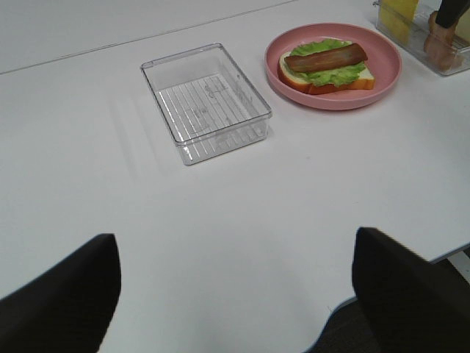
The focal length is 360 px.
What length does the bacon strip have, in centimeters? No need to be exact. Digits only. 12
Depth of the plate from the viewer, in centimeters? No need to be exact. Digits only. 58
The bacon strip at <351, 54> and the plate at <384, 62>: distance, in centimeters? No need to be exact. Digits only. 6
